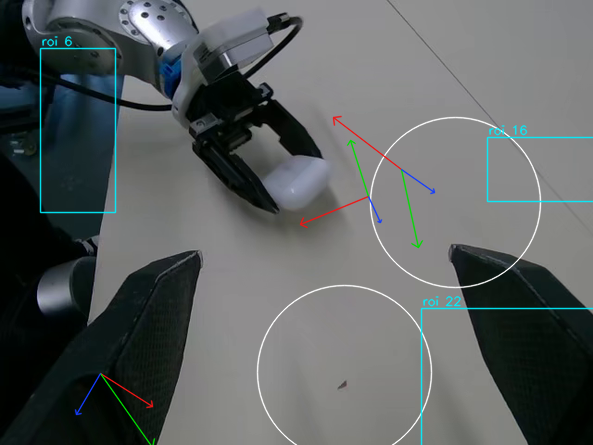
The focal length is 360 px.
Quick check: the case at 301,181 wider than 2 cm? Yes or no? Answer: yes
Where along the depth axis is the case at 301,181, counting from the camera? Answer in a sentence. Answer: The case at 301,181 sits about 27.2 cm away.
